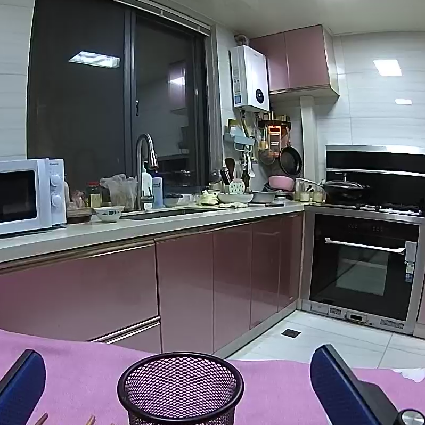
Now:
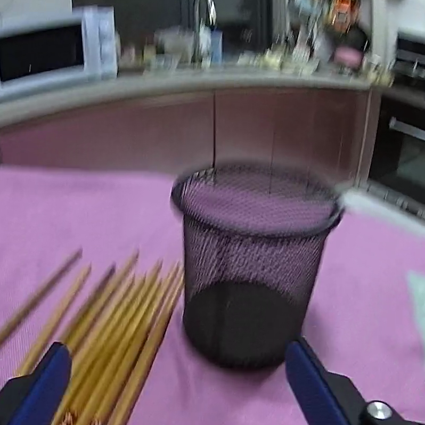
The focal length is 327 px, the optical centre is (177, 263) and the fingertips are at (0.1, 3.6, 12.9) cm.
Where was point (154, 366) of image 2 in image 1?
out of view
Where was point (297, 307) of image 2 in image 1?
out of view
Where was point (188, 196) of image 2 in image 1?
[129, 388]
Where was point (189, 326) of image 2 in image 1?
out of view
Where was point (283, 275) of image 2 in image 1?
out of view
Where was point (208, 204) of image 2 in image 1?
[145, 390]
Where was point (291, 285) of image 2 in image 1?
out of view
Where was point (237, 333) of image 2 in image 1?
out of view
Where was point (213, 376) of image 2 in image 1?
out of view
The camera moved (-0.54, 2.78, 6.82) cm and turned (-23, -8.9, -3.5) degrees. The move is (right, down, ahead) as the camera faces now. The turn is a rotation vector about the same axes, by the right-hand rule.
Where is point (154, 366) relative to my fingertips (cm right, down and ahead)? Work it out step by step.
In image 1: out of view, so can't triangulate
Depth ≈ 18.4 cm
Right of the camera ≈ -1.4 cm
Down from the camera ≈ 6.0 cm
From the fingertips = (right, down, depth) − fingertips = (-1.4, 6.0, 18.4) − (0.1, 3.6, 12.9) = (-1.5, 2.4, 5.5) cm
Would the fingertips close on that exact spot? no
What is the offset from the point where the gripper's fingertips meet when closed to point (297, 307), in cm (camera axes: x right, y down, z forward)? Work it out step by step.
In image 1: out of view, so can't triangulate
Depth ≈ 14.8 cm
Right of the camera ≈ 5.7 cm
Down from the camera ≈ 2.1 cm
From the fingertips = (right, down, depth) − fingertips = (5.7, 2.1, 14.8) − (0.1, 3.6, 12.9) = (5.6, -1.5, 1.9) cm
Would the fingertips close on that exact spot? no
